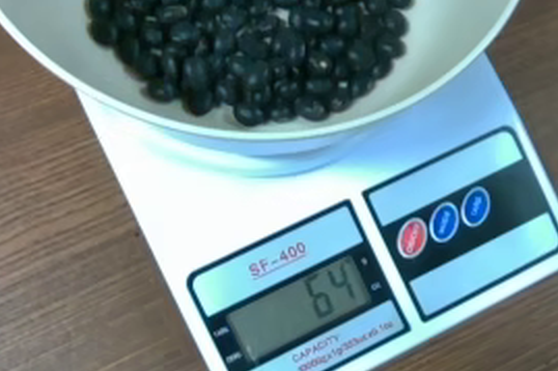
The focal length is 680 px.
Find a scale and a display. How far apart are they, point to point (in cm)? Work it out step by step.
Scale: pixel (328, 260), depth ≈ 25.4 cm
Display: pixel (314, 299), depth ≈ 25.2 cm
Offset in the image plane ≈ 1.6 cm
Depth offset = 25.4 − 25.2 = 0.2 cm
Total distance = √(offset in the image plane² + depth offset²) = √(1.6² + 0.2²) = 1.6 cm
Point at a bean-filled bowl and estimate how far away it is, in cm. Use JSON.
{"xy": [276, 27], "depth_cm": 23.8}
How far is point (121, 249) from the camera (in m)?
0.27
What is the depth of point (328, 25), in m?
0.24
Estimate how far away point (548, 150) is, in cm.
29.7
